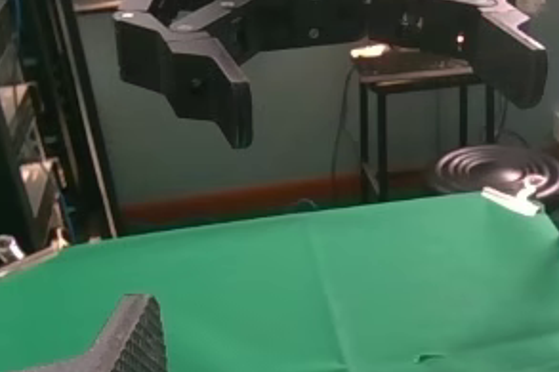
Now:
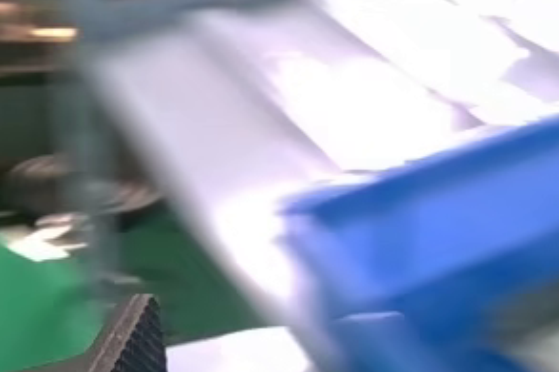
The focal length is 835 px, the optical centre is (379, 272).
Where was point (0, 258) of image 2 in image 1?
[494, 212]
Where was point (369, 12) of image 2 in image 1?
out of view
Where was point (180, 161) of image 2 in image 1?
out of view
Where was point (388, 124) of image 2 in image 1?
out of view
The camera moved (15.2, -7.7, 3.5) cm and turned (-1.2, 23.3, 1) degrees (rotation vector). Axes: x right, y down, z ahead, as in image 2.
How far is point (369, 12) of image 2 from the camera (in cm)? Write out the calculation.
Match in image 1: out of view, so can't triangulate
Depth ≈ 81.4 cm
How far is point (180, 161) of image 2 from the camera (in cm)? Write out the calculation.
Match in image 1: out of view, so can't triangulate
Depth ≈ 57.5 cm
